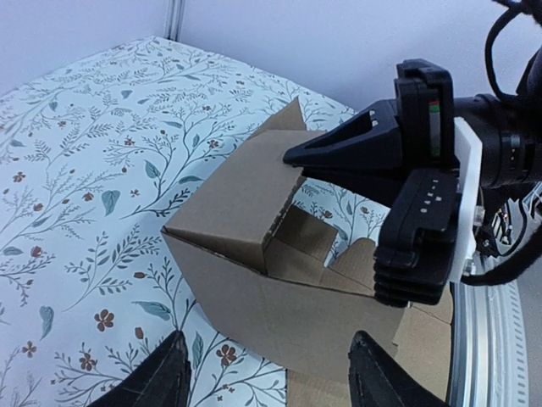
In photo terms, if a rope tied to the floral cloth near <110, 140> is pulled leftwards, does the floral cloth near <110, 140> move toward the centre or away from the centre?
away from the centre

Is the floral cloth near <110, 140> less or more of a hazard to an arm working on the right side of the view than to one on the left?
less

